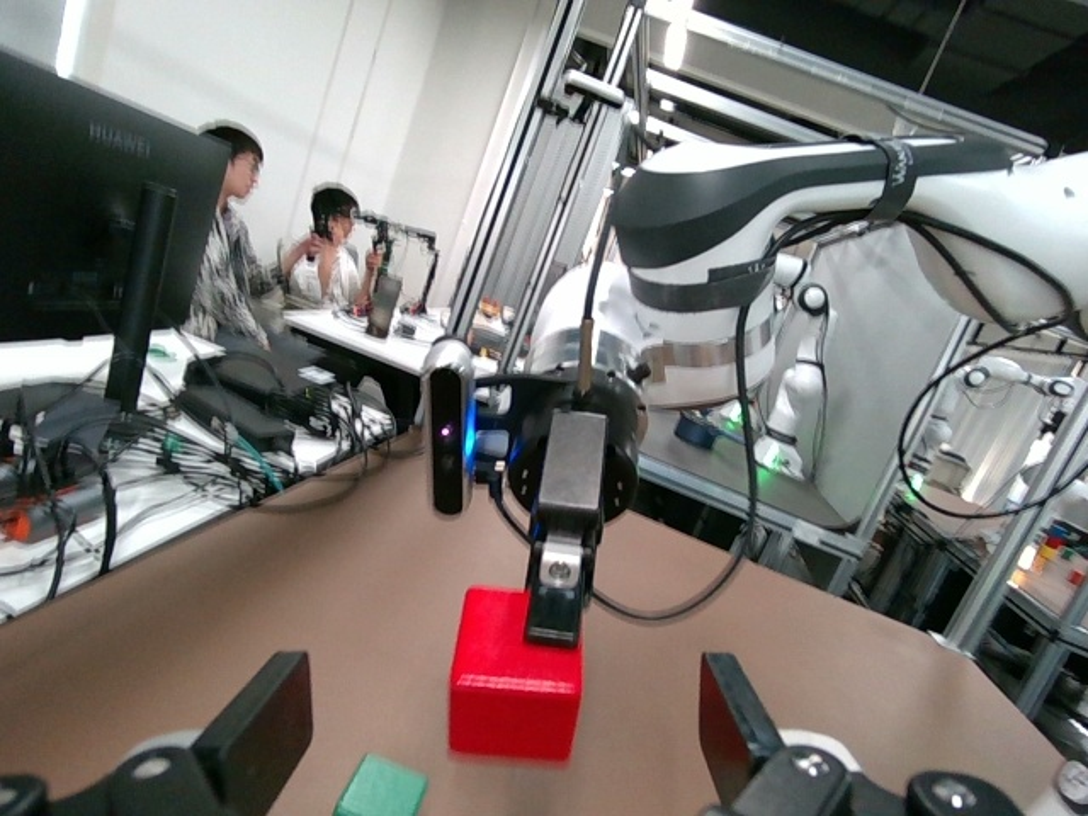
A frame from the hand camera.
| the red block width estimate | 0.059 m. |
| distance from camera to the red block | 0.292 m. |
